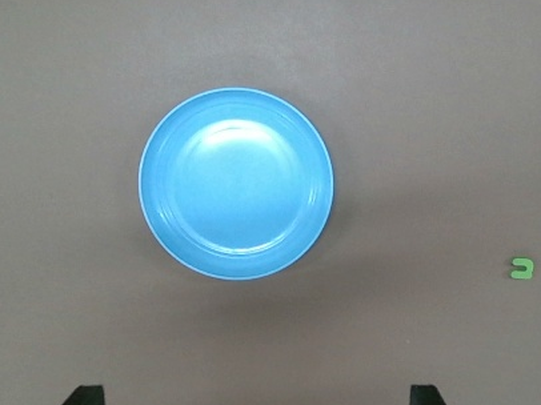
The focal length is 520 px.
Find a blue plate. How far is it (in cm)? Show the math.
Location: (236, 168)
Edges: (140, 183), (332, 183)
Size in pixels = 332 - 140 = 192 px
True size ≈ 19.6 cm
Distance = focal length * true size / size in pixels = 520 * 19.6 / 192 = 53.1 cm
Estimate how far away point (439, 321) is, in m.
0.579
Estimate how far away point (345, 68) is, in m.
0.533
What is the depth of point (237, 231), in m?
0.552
